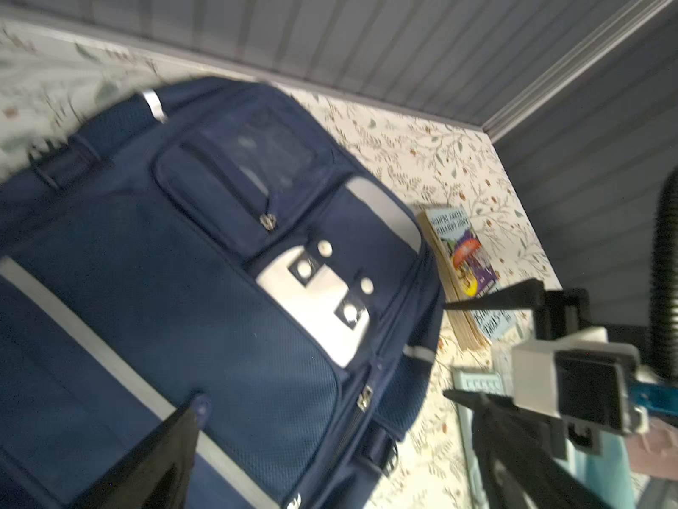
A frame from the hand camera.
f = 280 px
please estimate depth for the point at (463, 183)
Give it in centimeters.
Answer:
Roughly 57.3 centimeters
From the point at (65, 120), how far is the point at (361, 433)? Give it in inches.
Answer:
Roughly 14.9 inches
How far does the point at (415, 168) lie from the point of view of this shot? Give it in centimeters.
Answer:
Roughly 51.2 centimeters
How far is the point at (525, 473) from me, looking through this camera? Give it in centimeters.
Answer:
Roughly 6.9 centimeters
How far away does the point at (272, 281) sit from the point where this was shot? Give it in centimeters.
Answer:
Roughly 25.5 centimeters
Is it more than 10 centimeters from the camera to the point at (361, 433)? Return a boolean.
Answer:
True
